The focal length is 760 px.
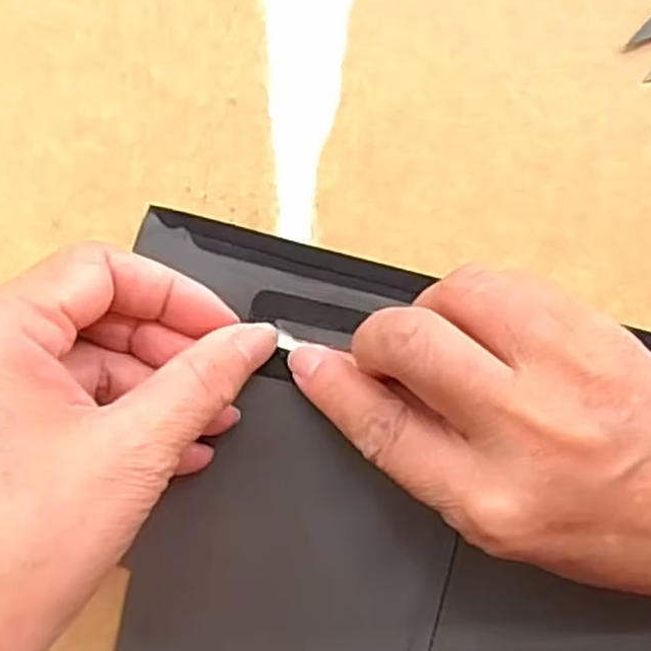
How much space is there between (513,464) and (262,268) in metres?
0.109

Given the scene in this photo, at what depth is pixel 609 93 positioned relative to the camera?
0.809 feet

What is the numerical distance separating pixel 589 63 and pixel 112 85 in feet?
0.506

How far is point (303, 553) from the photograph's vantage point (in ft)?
0.870

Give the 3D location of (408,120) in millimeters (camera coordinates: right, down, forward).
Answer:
(28, -67, 251)

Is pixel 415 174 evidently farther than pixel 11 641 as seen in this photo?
Yes

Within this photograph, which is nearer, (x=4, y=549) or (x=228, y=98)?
(x=4, y=549)

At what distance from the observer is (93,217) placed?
262 millimetres

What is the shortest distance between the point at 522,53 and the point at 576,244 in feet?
0.212

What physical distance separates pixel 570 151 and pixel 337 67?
0.081m

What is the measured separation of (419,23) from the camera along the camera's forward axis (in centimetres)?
24.8

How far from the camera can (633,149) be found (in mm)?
247

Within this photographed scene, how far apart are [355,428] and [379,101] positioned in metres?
0.107

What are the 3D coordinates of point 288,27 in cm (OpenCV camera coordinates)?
(-1.0, -9.4, 25.2)

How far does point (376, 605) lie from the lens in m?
0.264

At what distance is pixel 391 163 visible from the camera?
0.829 ft

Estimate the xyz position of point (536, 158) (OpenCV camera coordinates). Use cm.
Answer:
(7.1, -5.5, 24.9)

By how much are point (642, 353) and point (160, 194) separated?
161mm

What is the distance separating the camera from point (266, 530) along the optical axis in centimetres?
26.5

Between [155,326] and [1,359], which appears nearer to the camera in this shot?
[1,359]

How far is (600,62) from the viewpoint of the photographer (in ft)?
0.805
